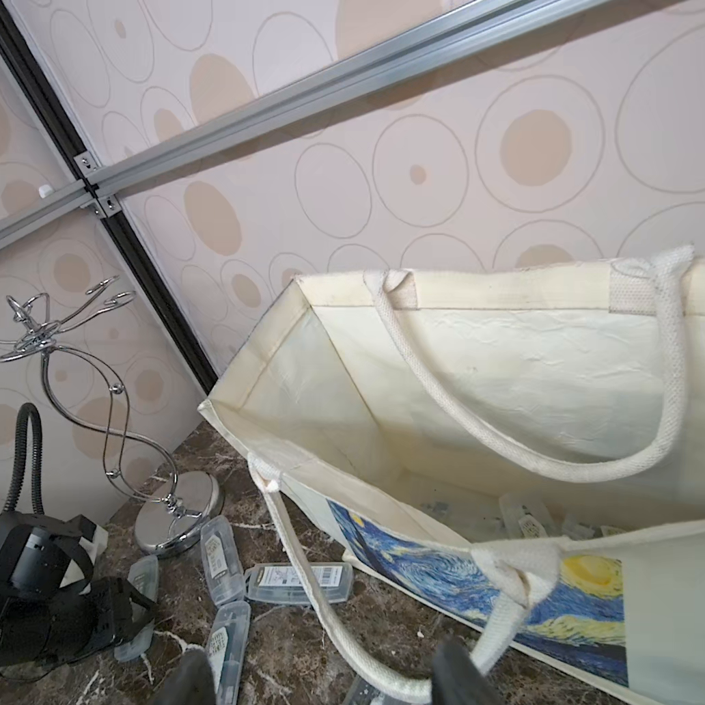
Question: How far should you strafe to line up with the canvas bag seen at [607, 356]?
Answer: 18.4 cm to the right

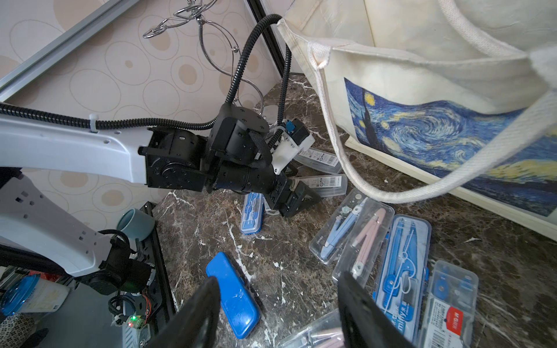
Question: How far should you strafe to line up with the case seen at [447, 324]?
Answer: 19.1 cm to the right

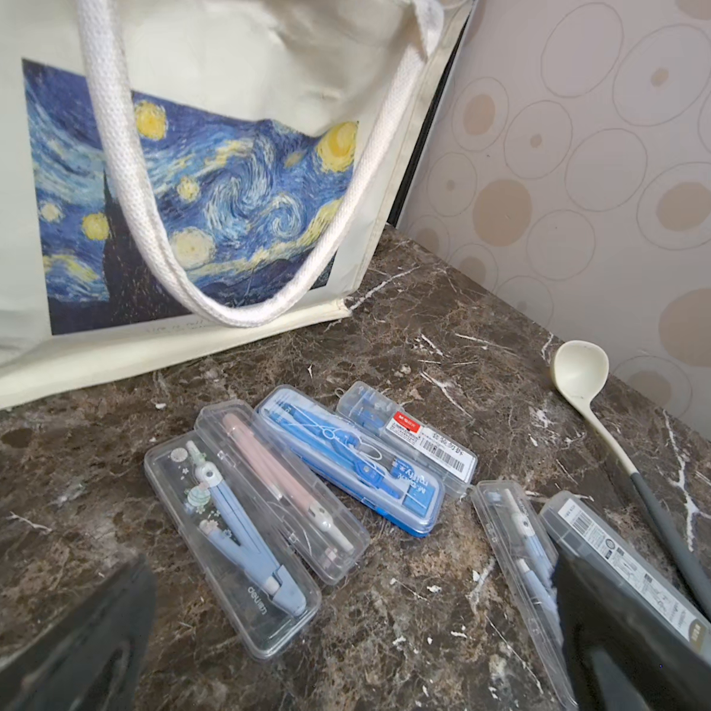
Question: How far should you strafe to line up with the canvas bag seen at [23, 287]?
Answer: 18.1 cm to the left

